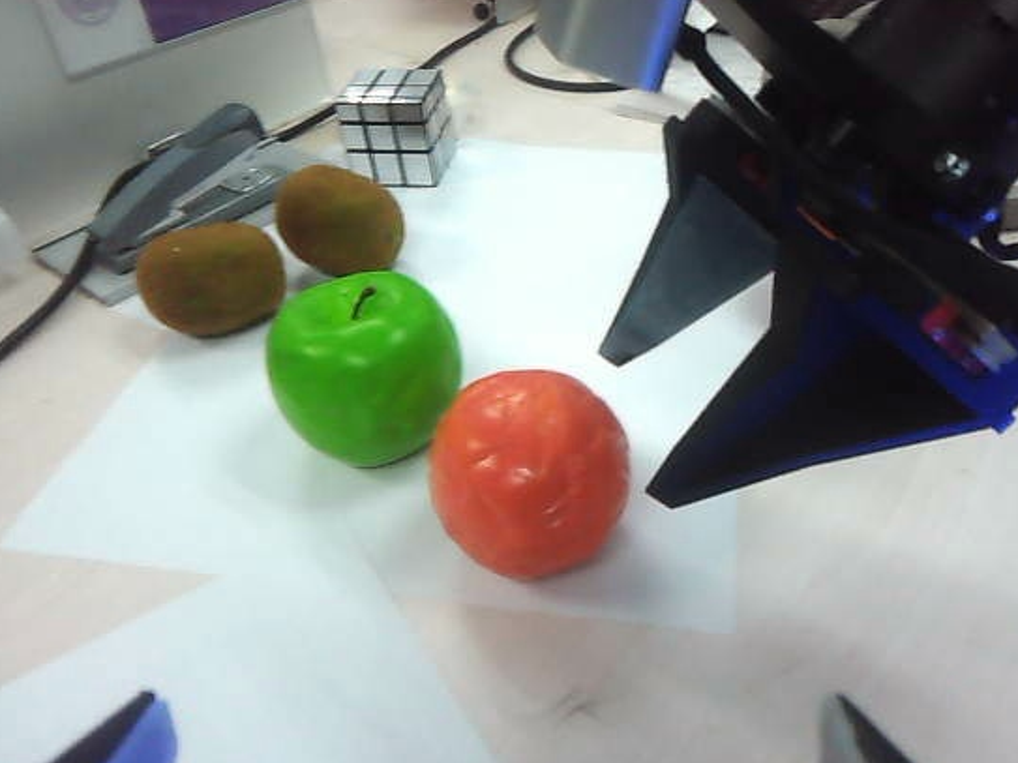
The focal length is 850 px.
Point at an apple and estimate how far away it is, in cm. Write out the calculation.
Pixel: (362, 353)
Opposite edges: (276, 399), (456, 339)
Size in pixels = √((456 − 276)² + (399 − 339)²) = 190 px
Real size ≈ 7.6 cm
Distance = focal length × real size / size in pixels = 850 × 7.6 / 190 = 34.0 cm
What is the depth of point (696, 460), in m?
0.22
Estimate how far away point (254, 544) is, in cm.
34.3
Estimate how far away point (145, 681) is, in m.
0.30
